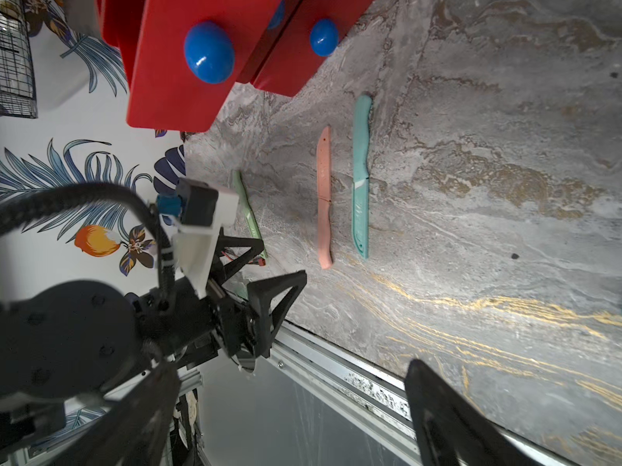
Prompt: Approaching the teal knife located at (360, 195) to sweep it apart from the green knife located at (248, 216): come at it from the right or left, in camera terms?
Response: left

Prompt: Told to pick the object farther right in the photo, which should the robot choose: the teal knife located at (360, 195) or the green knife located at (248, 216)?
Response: the teal knife

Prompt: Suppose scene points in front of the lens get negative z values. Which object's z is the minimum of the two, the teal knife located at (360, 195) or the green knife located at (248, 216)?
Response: the green knife

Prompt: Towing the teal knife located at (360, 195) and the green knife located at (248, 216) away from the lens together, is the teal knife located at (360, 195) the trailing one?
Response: yes

